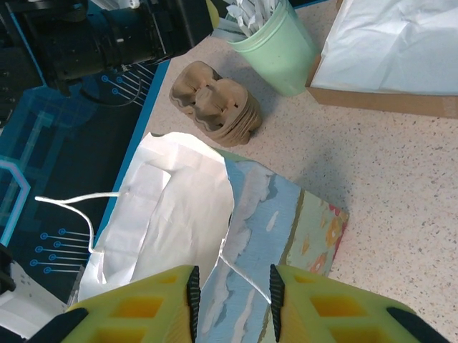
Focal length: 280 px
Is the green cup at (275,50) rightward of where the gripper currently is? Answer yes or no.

yes

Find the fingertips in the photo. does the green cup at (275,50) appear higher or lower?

higher

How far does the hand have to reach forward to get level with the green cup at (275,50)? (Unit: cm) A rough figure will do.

39 centimetres

